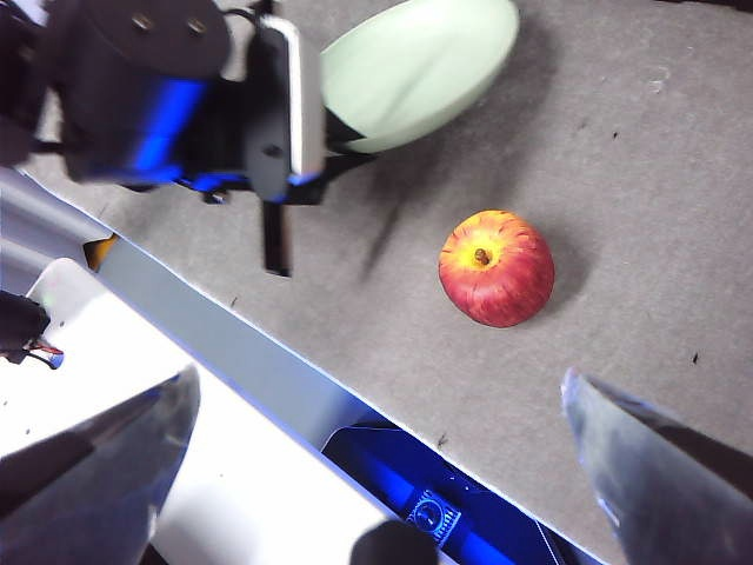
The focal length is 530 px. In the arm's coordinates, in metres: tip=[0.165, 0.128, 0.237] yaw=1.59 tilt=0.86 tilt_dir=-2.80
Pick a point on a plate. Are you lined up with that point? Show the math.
Plate: at (425, 64)
Spot straight below the gripper: (507, 470)
Error right in the image ≈ -0.029 m
Error up in the image ≈ 0.290 m
Image right, in the arm's axes = (cos(yaw), sin(yaw)) = (cos(1.59), sin(1.59)) = (-0.019, 1.000)
Image up, in the arm's axes = (-sin(yaw), cos(yaw)) = (-1.000, -0.019)
Move = error right × image right + error up × image up = -0.029 × (-0.019, 1.000) + 0.290 × (-1.000, -0.019) = (-0.289, -0.035) m
Goal = tip + move = (0.165, 0.128) + (-0.289, -0.035) = (-0.124, 0.093) m
Length of the move = √((-0.289)² + (-0.035)²) = 0.291 m
Lined up (within 0.02 m)? 0.291 ≥ 0.02, so no
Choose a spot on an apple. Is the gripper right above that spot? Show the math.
Apple: at (497, 267)
Spot straight below the gripper: (507, 470)
Error right in the image ≈ 0.012 m
Error up in the image ≈ 0.107 m
Image right, in the arm's axes = (cos(yaw), sin(yaw)) = (cos(1.59), sin(1.59)) = (-0.019, 1.000)
Image up, in the arm's axes = (-sin(yaw), cos(yaw)) = (-1.000, -0.019)
Move = error right × image right + error up × image up = 0.012 × (-0.019, 1.000) + 0.107 × (-1.000, -0.019) = (-0.107, 0.010) m
Goal = tip + move = (0.165, 0.128) + (-0.107, 0.010) = (0.058, 0.138) m
Length of the move = √((-0.107)² + 0.010²) = 0.107 m
Lined up (within 0.02 m)? 0.107 ≥ 0.02, so no
